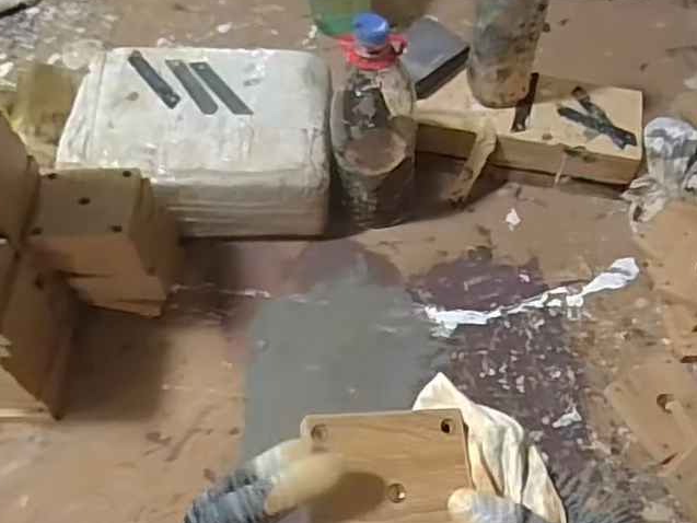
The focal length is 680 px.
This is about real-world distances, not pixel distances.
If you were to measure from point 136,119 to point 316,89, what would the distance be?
0.192m

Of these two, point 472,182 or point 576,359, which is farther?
point 472,182

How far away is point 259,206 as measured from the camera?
2.326 feet

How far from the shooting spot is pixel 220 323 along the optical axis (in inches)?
27.52

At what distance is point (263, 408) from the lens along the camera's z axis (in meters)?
0.647

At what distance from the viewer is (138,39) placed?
0.948m

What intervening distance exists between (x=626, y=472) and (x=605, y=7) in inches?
26.87

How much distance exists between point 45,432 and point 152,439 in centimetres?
9.6

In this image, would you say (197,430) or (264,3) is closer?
(197,430)

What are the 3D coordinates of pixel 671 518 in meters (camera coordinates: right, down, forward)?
(0.282, 0.224, 0.566)

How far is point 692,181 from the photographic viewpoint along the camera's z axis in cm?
74.1

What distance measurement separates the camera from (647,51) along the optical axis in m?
0.933

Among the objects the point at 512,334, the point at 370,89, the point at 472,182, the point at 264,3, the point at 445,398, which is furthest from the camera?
the point at 264,3

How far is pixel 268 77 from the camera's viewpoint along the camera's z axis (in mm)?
754

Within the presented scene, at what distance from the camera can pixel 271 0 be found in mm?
998

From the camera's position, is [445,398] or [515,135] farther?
[515,135]

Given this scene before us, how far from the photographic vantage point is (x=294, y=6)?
99.6cm

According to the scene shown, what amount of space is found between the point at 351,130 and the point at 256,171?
10.6 centimetres

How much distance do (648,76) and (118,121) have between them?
686 millimetres

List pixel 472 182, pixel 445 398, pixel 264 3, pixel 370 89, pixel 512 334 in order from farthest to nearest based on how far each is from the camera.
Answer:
pixel 264 3
pixel 472 182
pixel 512 334
pixel 370 89
pixel 445 398

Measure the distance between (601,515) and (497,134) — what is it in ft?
1.662

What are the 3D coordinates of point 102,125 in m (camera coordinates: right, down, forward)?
(-0.249, -0.138, 0.719)

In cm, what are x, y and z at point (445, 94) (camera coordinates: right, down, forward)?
(11.3, -19.1, 78.3)
